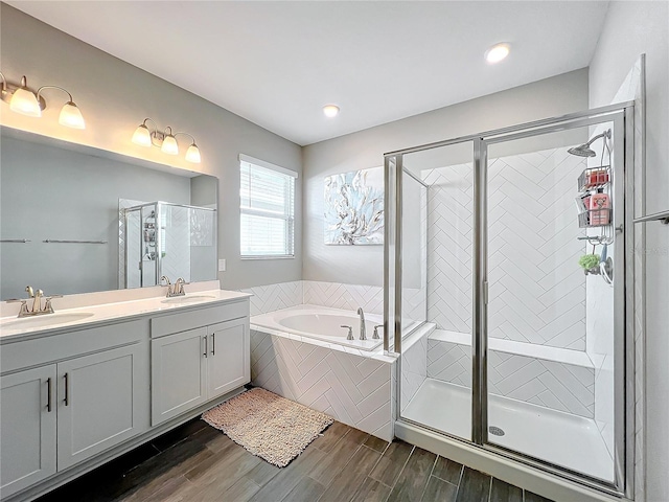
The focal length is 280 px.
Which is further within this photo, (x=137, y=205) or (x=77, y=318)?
(x=137, y=205)

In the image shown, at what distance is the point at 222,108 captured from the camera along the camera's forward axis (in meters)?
2.71

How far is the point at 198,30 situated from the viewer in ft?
5.79

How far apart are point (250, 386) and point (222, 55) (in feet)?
8.75

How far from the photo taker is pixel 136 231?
2.11 meters

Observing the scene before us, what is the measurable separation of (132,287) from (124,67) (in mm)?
1612

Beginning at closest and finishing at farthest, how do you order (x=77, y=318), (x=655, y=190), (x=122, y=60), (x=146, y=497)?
1. (x=655, y=190)
2. (x=146, y=497)
3. (x=77, y=318)
4. (x=122, y=60)

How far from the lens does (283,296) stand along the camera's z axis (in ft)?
11.1

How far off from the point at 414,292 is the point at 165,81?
8.92ft

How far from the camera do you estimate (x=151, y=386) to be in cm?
170

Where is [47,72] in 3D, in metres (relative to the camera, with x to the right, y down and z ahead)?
(-1.75, -1.09, 1.72)

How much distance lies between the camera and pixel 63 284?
69.2 inches

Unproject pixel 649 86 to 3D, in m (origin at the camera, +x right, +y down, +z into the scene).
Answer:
(1.30, -0.68, 1.16)

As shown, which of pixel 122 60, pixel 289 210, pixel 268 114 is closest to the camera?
pixel 122 60

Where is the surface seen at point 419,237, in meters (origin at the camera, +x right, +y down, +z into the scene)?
(0.79, -0.12, 2.59)

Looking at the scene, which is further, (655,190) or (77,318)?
(77,318)

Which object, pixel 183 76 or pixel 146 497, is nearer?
pixel 146 497

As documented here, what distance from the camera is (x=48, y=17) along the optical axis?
5.46 ft

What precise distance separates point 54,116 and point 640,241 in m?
3.23

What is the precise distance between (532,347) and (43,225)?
3.49 metres

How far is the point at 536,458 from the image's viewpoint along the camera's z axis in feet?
5.03

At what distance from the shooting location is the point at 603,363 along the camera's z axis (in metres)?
1.65

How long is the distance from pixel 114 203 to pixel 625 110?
3012 millimetres
